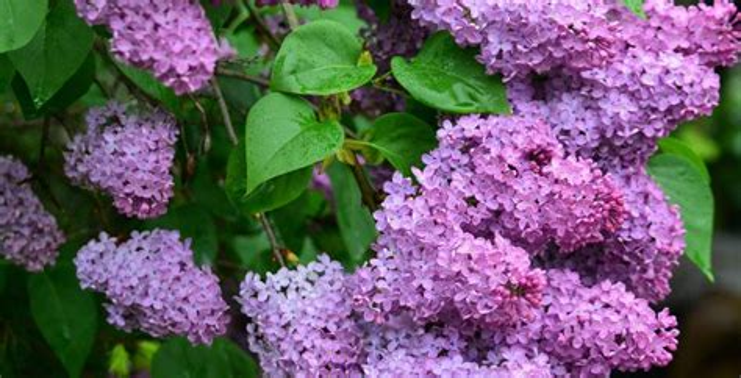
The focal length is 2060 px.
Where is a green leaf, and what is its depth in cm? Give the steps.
Position in the image: (690, 205)
Opposite edges: (666, 153), (712, 280)
Span in the image = sqrt((712 - 666)^2 + (280 - 153)^2) = 135 px
Actual span: about 9.5 cm
Distance from the camera = focal length * actual span / span in the image = 2060 * 9.5 / 135 = 145.0 cm
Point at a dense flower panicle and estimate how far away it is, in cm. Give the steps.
Position in the image: (619, 105)
Opposite edges: (516, 111), (718, 91)
Span in the image = sqrt((718 - 516)^2 + (111 - 91)^2) = 203 px
Actual span: about 12.6 cm
Distance from the camera = focal length * actual span / span in the image = 2060 * 12.6 / 203 = 127.9 cm
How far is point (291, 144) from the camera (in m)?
1.244
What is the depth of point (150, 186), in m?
1.280
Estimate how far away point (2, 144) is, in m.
1.666
